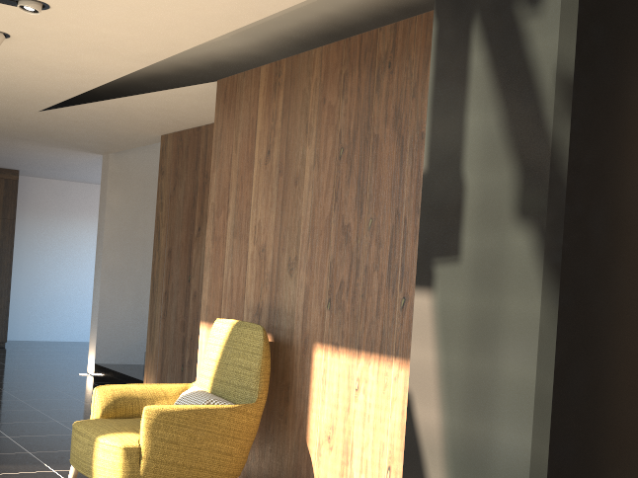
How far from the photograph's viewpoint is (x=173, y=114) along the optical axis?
7.48 m

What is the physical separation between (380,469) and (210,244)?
2.23m

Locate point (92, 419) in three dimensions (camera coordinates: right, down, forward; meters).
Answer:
(-1.27, 1.01, 4.81)

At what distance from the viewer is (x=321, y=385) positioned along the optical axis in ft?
15.6

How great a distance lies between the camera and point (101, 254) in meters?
10.4

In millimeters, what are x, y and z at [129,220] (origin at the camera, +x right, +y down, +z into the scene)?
(-2310, -224, 10576)

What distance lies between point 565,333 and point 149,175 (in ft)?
33.6

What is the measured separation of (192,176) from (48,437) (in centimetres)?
273

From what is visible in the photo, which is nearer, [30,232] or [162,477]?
[162,477]

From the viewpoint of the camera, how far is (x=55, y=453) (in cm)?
607

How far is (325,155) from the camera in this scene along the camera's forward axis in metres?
4.89

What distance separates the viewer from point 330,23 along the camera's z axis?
5666 millimetres

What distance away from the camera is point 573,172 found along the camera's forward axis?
2.49 ft

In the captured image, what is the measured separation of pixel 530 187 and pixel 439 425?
241 mm

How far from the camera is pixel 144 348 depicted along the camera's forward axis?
1064 cm

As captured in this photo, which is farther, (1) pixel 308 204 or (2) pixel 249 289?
(2) pixel 249 289

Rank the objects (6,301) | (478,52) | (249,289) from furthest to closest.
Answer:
(6,301)
(249,289)
(478,52)

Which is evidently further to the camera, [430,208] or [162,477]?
[162,477]

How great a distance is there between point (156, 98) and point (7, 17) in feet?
6.96

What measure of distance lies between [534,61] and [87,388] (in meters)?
9.12

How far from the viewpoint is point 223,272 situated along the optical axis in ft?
18.9

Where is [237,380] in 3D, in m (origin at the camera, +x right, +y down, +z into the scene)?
(-0.46, 0.80, 4.88)

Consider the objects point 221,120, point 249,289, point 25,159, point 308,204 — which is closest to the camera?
point 308,204
